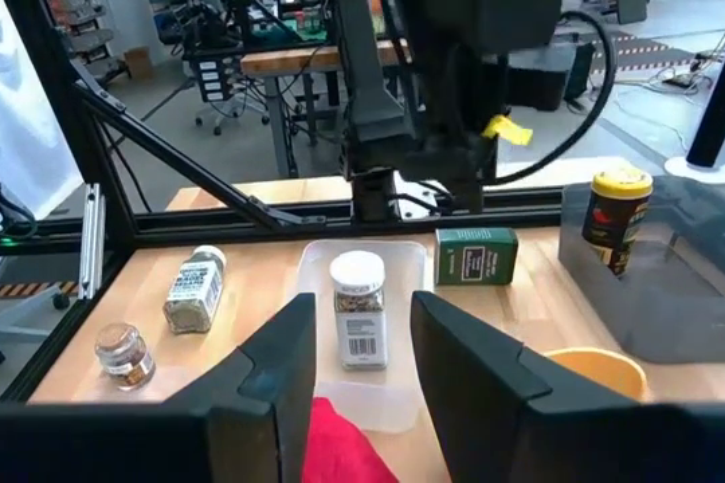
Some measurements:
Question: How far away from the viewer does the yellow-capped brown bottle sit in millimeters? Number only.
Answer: 425

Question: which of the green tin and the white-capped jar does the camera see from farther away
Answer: green tin

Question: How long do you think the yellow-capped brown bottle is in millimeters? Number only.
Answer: 85

